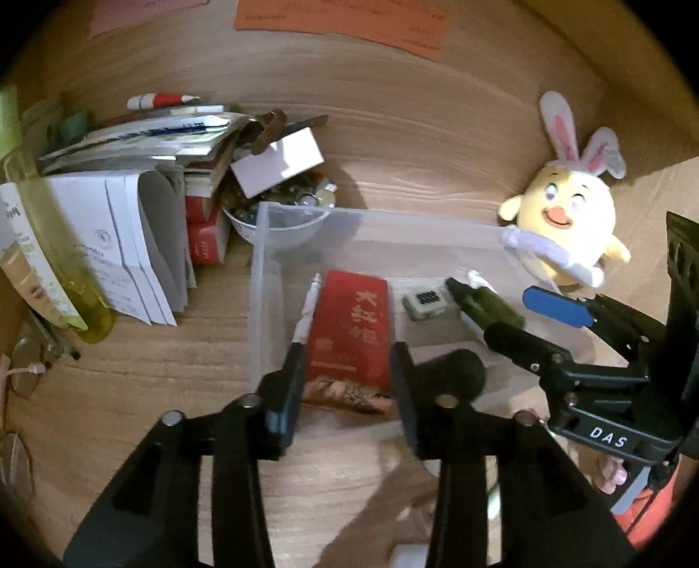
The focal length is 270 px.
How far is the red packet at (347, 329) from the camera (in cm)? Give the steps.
Real span ≈ 5.5 cm
Edges: (312, 324), (388, 336)
Apparent span = √((388 − 312)² + (336 − 324)²) = 77 px
Depth = focal length × real span / apparent span = 270 × 5.5 / 77 = 19.3 cm
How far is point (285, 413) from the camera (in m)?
0.07
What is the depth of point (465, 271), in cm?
28.3
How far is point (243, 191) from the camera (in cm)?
20.2
